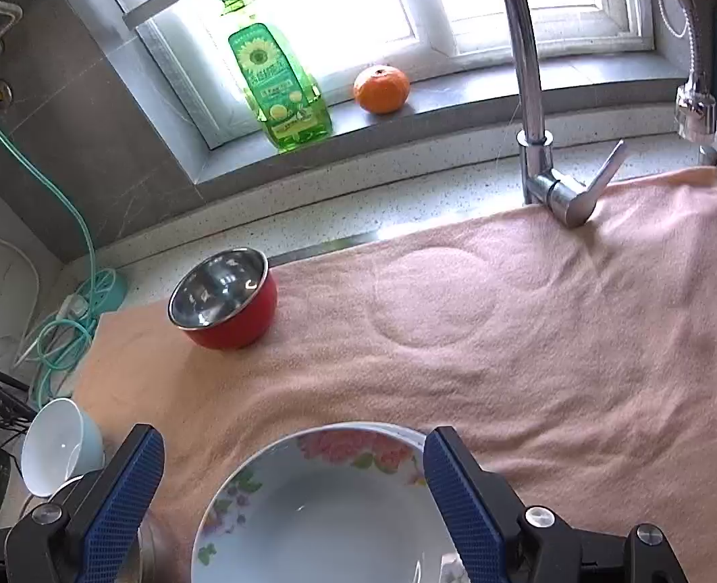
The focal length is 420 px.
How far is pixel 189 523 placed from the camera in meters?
0.284

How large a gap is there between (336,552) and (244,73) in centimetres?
49.7

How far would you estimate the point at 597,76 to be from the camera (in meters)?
0.461

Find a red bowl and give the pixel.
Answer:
[226, 307]

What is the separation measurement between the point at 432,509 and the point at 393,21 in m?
0.614

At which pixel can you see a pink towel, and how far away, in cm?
(594, 337), 29.4 cm

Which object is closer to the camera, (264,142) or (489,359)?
(489,359)

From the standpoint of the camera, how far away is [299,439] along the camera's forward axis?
258mm

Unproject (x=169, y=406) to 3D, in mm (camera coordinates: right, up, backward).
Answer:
(-185, -113, -371)

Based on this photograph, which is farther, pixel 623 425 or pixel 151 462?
pixel 623 425

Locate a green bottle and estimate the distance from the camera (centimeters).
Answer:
[280,80], 45.6 centimeters

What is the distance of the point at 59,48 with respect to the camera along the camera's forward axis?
0.373m

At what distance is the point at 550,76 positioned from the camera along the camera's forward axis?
0.487 metres

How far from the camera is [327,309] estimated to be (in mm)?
396

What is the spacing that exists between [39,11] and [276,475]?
60.3 cm

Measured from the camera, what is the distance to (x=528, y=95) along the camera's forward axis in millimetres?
331

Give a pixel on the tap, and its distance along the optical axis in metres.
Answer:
[526,53], 0.298 metres

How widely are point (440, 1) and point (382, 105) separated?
0.198m

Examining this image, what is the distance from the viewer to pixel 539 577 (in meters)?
0.056

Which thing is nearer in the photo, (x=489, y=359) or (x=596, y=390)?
(x=596, y=390)

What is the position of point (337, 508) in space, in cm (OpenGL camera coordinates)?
(-1.0, -14.0, -24.5)

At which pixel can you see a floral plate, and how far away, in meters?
(324,580), 0.218 meters
